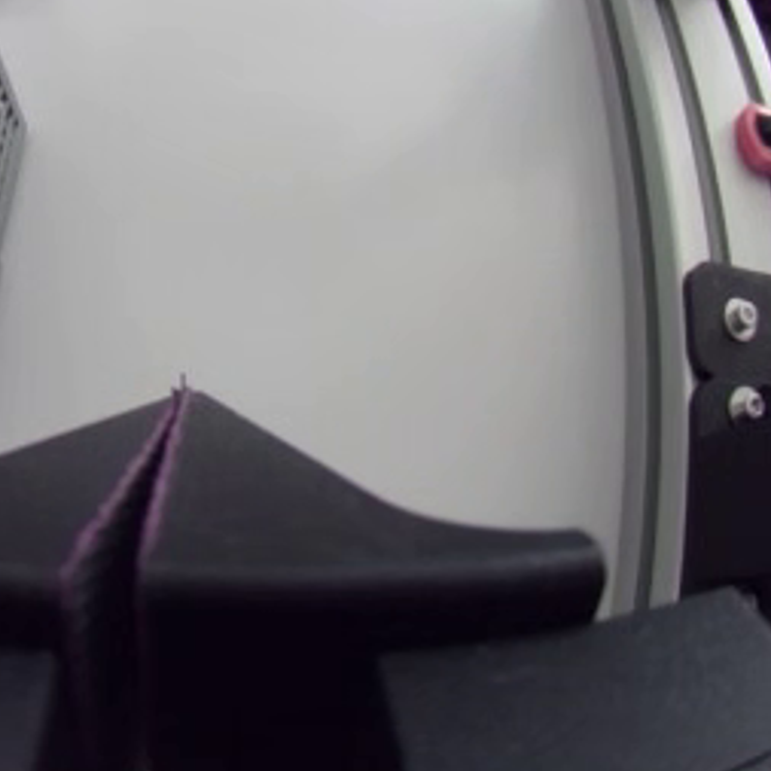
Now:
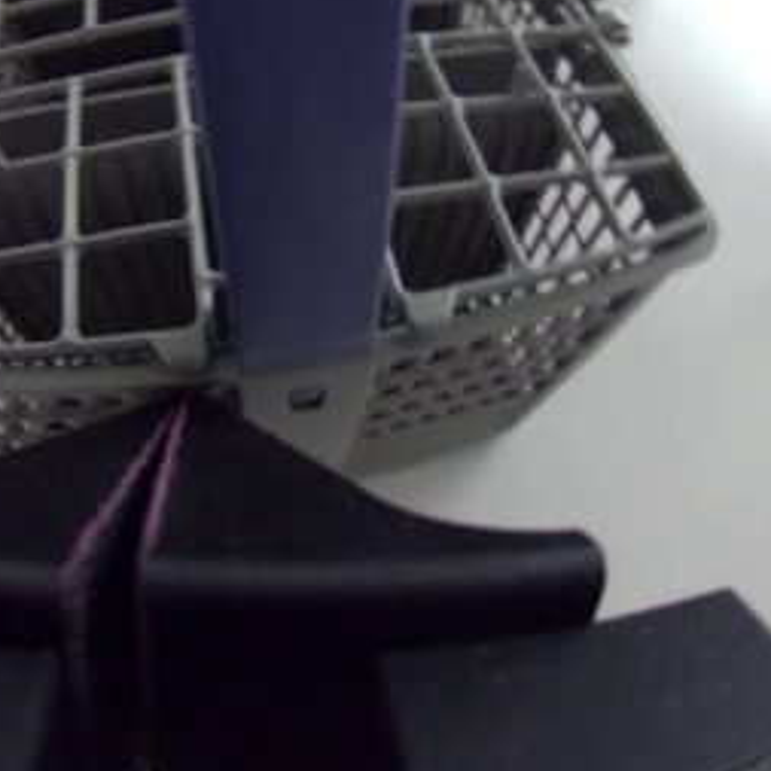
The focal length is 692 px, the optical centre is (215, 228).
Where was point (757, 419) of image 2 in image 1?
[230, 390]
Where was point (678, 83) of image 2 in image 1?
[132, 26]
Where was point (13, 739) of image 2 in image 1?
on the gripper
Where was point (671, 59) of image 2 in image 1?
out of view
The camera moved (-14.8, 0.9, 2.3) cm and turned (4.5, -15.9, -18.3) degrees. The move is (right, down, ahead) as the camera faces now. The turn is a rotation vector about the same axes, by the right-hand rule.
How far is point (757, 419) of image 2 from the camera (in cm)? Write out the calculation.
Same point in image 1: (230, 390)
Lens distortion: too large to triangulate
Depth by eye ≈ 18.2 cm
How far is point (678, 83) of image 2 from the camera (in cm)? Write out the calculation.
Same point in image 1: (132, 26)
Lens distortion: too large to triangulate
Depth by eye ≈ 26.8 cm
